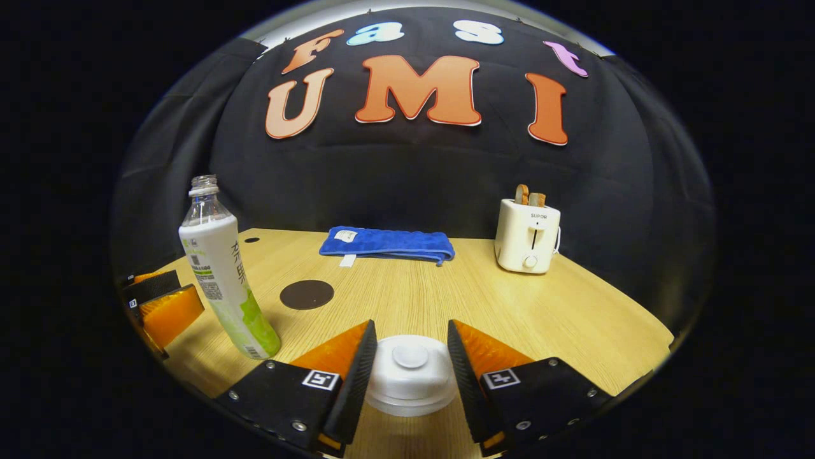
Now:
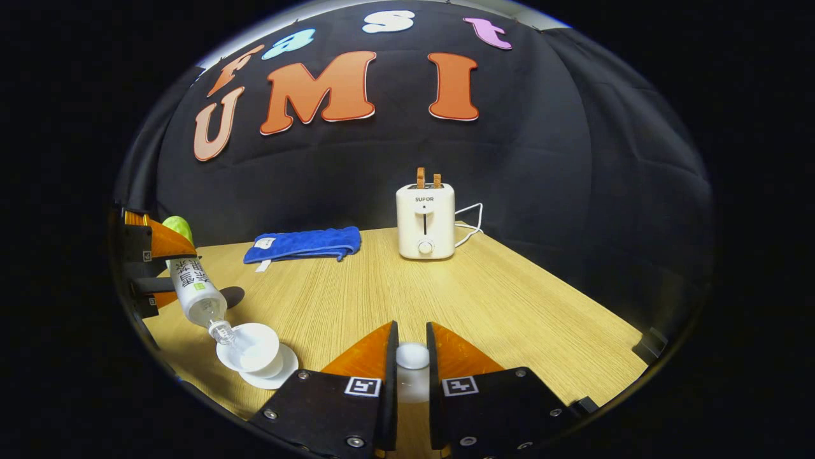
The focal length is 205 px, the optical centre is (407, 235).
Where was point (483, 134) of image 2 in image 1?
[568, 159]
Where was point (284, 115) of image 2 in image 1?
[385, 105]
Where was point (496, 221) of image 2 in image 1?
[568, 244]
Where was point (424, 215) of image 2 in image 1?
[535, 231]
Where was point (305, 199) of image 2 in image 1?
[397, 196]
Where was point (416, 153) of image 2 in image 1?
[513, 169]
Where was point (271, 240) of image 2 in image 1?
[353, 233]
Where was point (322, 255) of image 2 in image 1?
[419, 258]
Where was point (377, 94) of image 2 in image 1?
[483, 104]
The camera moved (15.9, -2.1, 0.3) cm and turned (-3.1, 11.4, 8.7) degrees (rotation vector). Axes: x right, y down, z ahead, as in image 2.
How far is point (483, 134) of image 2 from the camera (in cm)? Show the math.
Match in image 1: (568, 159)
Lens distortion: too large to triangulate
Estimated depth ~ 61.8 cm
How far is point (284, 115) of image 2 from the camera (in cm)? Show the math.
Match in image 1: (385, 105)
Lens distortion: too large to triangulate
Estimated depth ~ 46.4 cm
